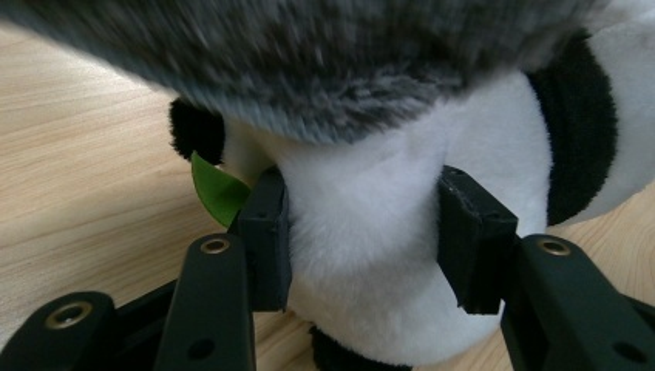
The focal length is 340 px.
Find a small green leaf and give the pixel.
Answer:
[218, 189]

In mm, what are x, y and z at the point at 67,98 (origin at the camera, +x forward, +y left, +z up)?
(175, 137, 46)

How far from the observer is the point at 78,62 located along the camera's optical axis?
190 millimetres

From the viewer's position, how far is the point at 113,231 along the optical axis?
14.5cm

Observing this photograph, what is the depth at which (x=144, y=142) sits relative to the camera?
174 millimetres

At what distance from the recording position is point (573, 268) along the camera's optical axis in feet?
0.201

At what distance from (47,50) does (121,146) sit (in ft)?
0.264

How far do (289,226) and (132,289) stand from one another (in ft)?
0.289

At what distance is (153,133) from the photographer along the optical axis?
179 mm

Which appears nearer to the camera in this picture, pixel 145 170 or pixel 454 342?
pixel 454 342

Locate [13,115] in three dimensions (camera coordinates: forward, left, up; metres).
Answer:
(0.161, 0.152, 0.034)

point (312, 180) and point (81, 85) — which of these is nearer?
point (312, 180)

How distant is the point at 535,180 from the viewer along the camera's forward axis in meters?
0.102

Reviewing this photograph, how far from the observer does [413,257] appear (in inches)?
3.45

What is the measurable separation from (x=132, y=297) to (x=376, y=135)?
118 millimetres

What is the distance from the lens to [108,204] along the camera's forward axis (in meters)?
0.151

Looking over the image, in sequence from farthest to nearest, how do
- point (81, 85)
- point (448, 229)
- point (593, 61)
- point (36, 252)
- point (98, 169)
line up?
point (81, 85) > point (98, 169) > point (36, 252) > point (593, 61) > point (448, 229)

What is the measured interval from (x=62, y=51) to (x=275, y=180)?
7.36 inches

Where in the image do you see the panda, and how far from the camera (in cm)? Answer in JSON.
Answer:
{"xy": [371, 325], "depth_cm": 9.0}
